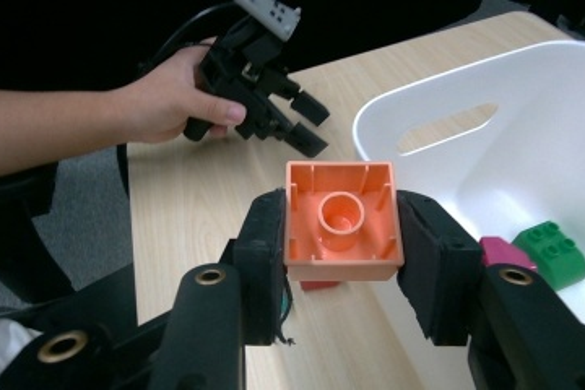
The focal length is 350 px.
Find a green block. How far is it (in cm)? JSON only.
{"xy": [553, 252], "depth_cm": 26.8}
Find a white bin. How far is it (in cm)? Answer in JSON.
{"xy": [421, 104], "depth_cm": 22.4}
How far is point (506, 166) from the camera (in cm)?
30.2
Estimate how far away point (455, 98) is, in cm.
23.2
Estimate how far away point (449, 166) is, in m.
0.289
